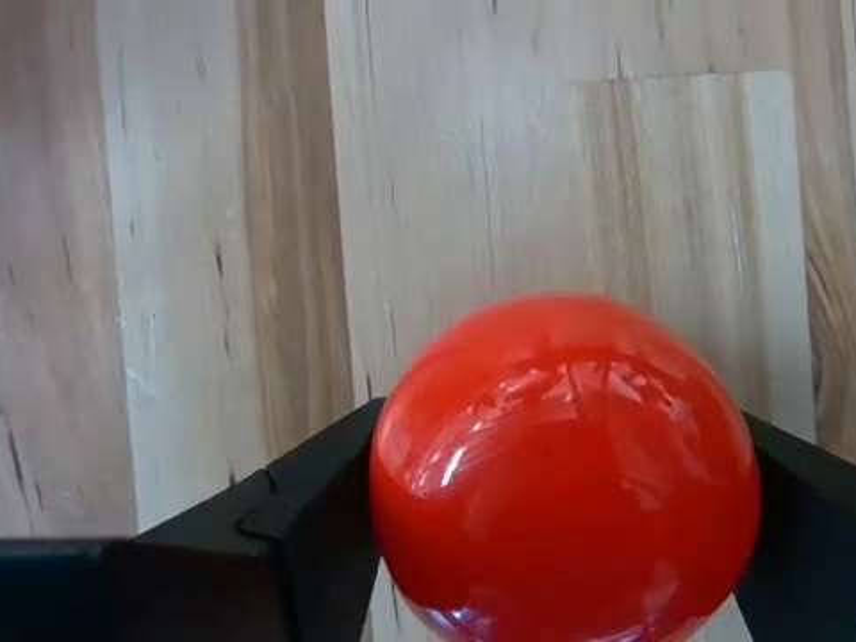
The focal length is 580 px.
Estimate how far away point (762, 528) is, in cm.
8.1
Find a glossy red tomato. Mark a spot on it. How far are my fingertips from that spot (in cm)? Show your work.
Where the fingertips would meet: pixel (555, 427), depth: about 11.0 cm
Glossy red tomato: pixel (566, 475), depth: about 6.9 cm
Forward = object depth - fingertip depth = 6.9 - 11.0 = -4.1 cm
Right of the fingertips: about -0.2 cm
Down from the fingertips: about -0.1 cm
Distance = sqrt(forward^2 + right^2 + down^2) = sqrt((-4.1)^2 + (-0.2)^2 + (-0.1)^2) = 4.1 cm
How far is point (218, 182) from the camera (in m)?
0.103
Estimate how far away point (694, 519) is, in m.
0.070
